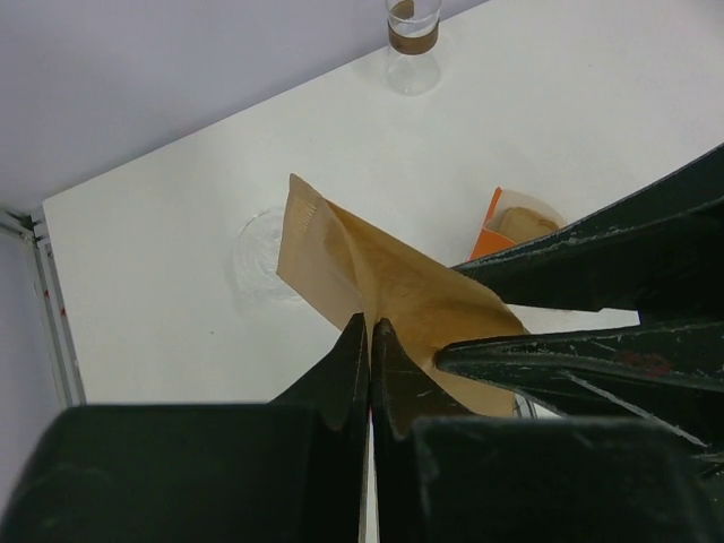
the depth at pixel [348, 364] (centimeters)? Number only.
9.9

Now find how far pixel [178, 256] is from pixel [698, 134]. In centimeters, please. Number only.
76.5

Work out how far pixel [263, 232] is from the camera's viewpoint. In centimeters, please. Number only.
63.8

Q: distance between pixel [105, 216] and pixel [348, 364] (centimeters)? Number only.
71.0

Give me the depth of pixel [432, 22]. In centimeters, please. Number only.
59.5

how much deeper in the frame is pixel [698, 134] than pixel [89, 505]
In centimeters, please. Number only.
58.9

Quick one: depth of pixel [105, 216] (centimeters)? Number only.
67.6

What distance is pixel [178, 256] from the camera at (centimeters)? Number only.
64.2

